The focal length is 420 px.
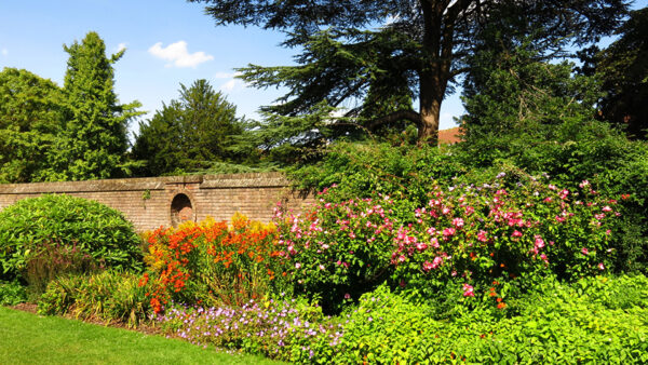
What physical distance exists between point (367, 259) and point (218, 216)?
4.92 m

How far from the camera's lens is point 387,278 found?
581 centimetres

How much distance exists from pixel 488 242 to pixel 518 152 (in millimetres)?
2215

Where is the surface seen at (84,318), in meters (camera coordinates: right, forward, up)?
(-3.46, 6.15, -1.96)

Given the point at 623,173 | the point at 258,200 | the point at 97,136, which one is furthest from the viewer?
the point at 97,136

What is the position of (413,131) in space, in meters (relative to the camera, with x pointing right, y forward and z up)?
(3.55, 16.92, 2.04)

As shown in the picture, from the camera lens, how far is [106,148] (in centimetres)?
2109

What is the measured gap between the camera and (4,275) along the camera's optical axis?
25.4 ft

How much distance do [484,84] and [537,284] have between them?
6.58m

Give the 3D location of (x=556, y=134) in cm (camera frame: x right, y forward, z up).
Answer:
(338, 617, 70)

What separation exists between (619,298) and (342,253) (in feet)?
9.50

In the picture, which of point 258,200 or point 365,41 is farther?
point 365,41

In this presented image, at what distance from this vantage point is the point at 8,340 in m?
5.04

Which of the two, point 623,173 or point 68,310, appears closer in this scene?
point 623,173

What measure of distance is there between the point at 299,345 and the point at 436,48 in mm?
9888

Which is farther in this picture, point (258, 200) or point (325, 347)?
point (258, 200)

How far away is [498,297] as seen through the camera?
4527 millimetres

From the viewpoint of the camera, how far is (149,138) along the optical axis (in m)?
18.7

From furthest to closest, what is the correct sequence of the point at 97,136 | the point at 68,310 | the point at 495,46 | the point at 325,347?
the point at 97,136, the point at 495,46, the point at 68,310, the point at 325,347

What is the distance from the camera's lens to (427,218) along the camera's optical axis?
4941 mm

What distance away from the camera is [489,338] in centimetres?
374

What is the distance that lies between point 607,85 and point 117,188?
1554 centimetres

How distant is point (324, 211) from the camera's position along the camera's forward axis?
572 centimetres
